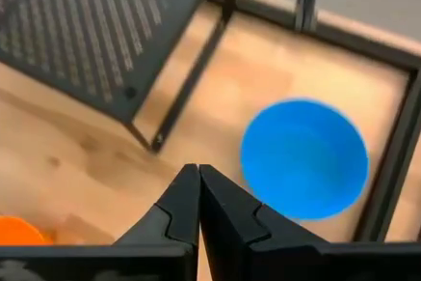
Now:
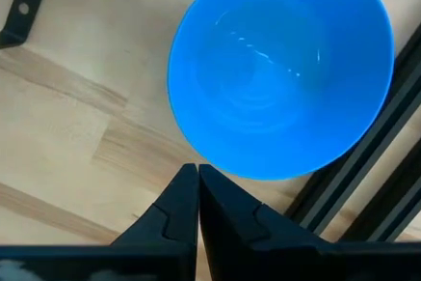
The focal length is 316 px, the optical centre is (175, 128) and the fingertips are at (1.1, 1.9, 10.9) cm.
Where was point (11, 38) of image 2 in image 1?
[152, 151]
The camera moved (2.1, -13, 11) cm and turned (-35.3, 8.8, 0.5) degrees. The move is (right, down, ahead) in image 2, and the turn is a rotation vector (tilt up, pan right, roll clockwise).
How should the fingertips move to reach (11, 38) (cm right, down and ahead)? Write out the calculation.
Match in image 1: (152, 151)
Lens distortion: small
Corrected for the turn = (152, 151) rotated by (35.3, -8.8, -0.5) degrees = (92, -65)
Shift in y = -65 - 38 = -103 px
Pixels from centre = -65 - 128 = -193 px
Depth = (focal length * move down - pixels from centre * move ahead) / shift = (316 * (-13) - (-193) * 11) / (-103) = (-4108 - (-2123)) / (-103) = -1985 / (-103) = 19.3 cm
Right of the camera = (x - centre x) * depth / focal length = (11 - 175) * 19.3 / 316 = -10.0 cm
Down from the camera = (y - centre y) * depth / focal length = (38 - 128) * 19.3 / 316 = -5.5 cm
From the fingertips = (right, down, depth) - fingertips = (-10.0, -5.5, 19.3) - (1.1, 1.9, 10.9) = (-11.1, -7.4, 8.4) cm
Between the fingers? no
